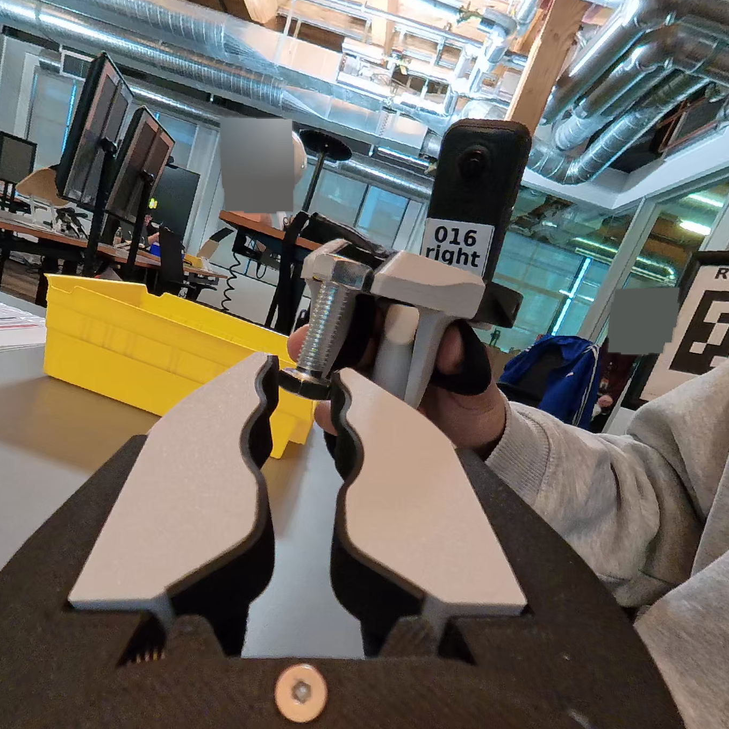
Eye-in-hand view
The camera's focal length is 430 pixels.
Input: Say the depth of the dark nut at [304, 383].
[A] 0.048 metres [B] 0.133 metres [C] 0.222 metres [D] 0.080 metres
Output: [B] 0.133 metres
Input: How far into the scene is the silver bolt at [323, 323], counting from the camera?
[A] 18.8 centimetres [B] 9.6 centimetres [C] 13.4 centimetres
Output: [C] 13.4 centimetres
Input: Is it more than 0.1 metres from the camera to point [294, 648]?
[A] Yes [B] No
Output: [A] Yes
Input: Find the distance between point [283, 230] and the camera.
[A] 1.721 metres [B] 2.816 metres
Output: [A] 1.721 metres
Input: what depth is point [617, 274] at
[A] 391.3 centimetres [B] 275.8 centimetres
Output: [A] 391.3 centimetres
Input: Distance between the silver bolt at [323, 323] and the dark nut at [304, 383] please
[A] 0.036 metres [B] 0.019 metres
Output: [B] 0.019 metres
